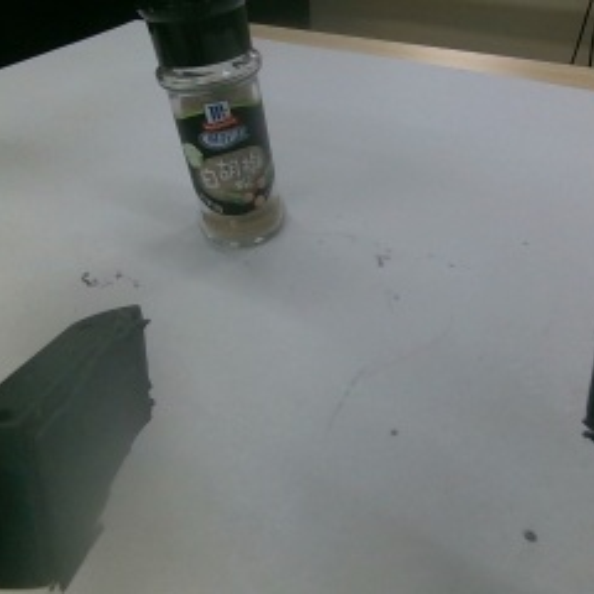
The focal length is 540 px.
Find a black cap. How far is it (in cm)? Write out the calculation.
Location: (199, 28)
Edges: (152, 33), (248, 33)
Apparent size = 248 − 152 = 96 px
Physical size ≈ 3.5 cm
Distance from the camera = focal length × physical size ÷ apparent size = 540 × 3.5 ÷ 96 = 19.7 cm
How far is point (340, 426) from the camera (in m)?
0.170
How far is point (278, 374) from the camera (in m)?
0.189
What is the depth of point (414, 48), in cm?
51.1
